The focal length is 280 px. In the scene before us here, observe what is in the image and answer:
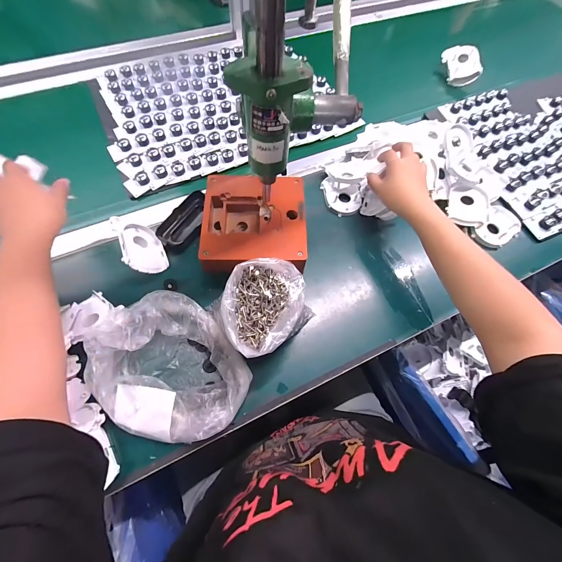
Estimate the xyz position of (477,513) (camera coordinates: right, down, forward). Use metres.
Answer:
(0.125, 0.148, 0.175)

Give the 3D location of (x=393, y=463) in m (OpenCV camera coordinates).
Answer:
(0.091, 0.147, 0.223)

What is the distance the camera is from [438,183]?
0.51m

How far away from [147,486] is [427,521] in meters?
0.52

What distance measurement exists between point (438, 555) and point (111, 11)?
1721mm

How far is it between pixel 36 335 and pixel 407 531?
0.33 meters

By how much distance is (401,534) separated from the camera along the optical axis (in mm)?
182

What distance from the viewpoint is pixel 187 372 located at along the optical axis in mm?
384

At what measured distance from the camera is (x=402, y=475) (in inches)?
8.32

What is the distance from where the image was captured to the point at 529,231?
49.8 centimetres

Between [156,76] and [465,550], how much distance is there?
0.85 m

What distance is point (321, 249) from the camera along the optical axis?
46.9 cm

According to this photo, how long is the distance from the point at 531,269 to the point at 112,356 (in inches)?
25.86

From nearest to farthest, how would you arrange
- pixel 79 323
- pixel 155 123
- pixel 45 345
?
pixel 45 345
pixel 79 323
pixel 155 123

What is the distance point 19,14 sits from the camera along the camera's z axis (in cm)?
90.6

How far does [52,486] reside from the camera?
178 millimetres

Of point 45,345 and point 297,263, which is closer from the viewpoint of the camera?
point 45,345

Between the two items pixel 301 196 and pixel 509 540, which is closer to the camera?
pixel 509 540

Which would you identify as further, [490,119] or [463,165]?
[490,119]

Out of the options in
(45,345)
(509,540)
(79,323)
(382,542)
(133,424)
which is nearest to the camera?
(509,540)

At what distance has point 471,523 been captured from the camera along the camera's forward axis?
0.17 metres

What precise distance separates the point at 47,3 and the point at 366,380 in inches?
62.71

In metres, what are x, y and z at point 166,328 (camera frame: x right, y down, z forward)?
(-0.159, 0.066, 0.383)
